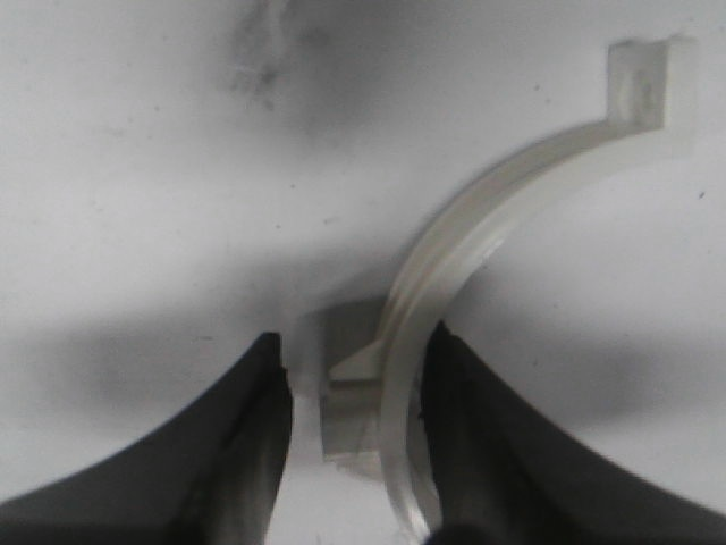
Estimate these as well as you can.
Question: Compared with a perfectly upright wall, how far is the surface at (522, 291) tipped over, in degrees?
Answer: 90 degrees

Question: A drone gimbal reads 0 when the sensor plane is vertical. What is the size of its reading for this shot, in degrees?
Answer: 73 degrees

